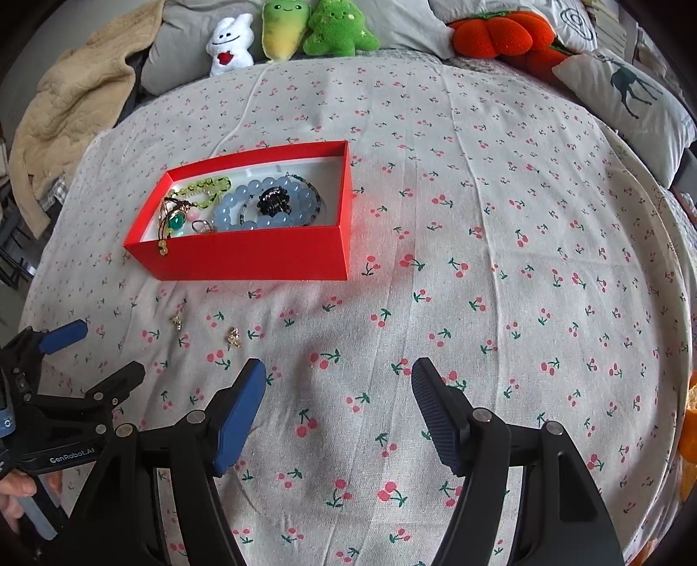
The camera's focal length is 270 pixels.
Measure the straight-line distance from the green stone located at <176, 222> to the red box located at <245, 257>.
a: 7.6 centimetres b: 15.0 centimetres c: 5.4 centimetres d: 10.6 centimetres
a
Estimate, in the real 3D scene, the distance from the point at <137, 244> to the sheet located at <501, 260>.
a: 28.4 centimetres b: 42.8 centimetres
a
Measure how far the black clip located at <273, 201> and the point at <422, 483> are from each other.
a: 10.9 centimetres b: 20.3 centimetres
b
what depth is the sheet located at <501, 260> at
a: 27.0 centimetres b: 18.1 centimetres
b
Hey, which is nearer the camera, the point at <127, 368> or the green stone located at <176, 222>?
a: the green stone located at <176, 222> b: the point at <127, 368>
b
